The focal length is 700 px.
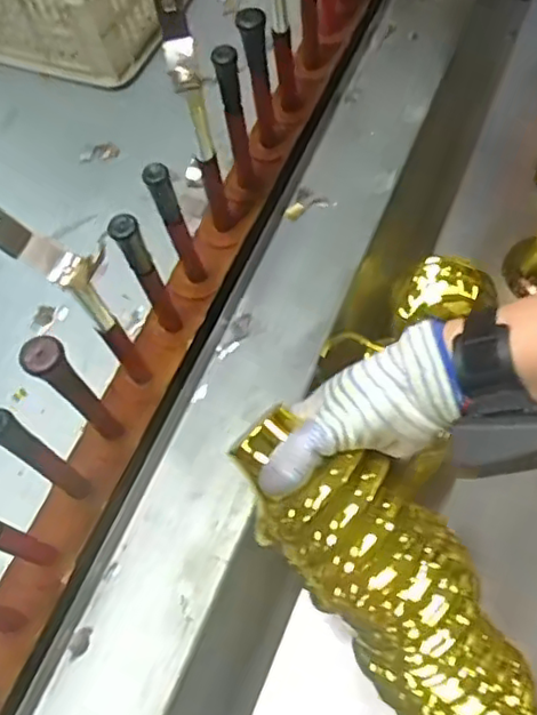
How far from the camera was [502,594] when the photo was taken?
0.70 metres

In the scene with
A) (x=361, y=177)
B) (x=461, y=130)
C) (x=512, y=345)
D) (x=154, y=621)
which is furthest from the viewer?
(x=461, y=130)

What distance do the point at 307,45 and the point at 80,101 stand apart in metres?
0.26

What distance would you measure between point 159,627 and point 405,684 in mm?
176

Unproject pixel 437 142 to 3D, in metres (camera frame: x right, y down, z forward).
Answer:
(0.231, -0.295, 0.951)

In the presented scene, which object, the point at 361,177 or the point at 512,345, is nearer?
the point at 512,345

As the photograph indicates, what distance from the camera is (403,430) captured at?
443 millimetres

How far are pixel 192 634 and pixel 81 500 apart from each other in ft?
0.42

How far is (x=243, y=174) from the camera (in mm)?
639

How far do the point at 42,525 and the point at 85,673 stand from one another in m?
0.11

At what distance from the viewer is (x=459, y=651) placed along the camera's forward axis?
1.594 feet

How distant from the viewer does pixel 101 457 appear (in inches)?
21.69

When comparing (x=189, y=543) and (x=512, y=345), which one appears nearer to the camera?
(x=512, y=345)

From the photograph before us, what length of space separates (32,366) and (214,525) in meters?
0.19

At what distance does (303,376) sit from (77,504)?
0.662 ft

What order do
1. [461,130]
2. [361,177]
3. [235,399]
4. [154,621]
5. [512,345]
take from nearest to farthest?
[512,345] → [154,621] → [235,399] → [361,177] → [461,130]

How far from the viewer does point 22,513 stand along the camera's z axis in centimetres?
59.6

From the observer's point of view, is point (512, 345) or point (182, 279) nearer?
point (512, 345)

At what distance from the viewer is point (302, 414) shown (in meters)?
0.48

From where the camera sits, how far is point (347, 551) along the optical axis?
44.2 centimetres

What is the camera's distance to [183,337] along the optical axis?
0.59 meters

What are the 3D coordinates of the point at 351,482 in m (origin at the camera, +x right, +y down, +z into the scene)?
(0.053, 0.080, 0.450)

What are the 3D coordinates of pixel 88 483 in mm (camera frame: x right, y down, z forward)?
(-137, 96, 542)
